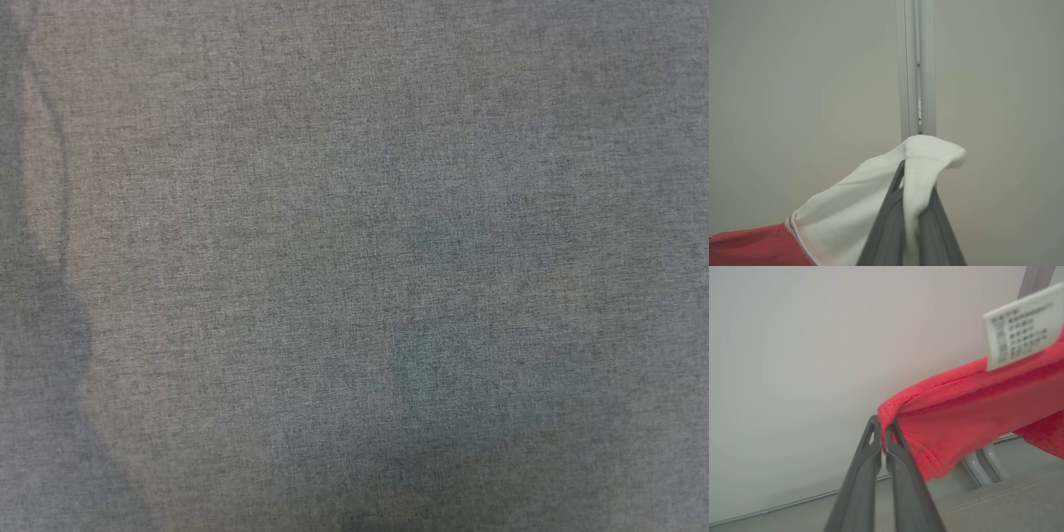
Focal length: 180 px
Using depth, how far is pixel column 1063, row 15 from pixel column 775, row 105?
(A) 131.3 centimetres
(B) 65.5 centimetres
B
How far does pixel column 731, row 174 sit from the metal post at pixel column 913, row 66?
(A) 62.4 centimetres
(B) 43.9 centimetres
A
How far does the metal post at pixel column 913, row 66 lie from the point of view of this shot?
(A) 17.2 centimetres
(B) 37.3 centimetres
B
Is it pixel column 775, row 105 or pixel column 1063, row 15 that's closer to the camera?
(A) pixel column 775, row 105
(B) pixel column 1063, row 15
B
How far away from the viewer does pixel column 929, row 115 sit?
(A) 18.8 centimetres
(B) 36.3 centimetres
B
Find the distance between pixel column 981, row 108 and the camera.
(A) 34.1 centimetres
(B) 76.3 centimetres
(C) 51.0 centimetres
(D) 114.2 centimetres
A
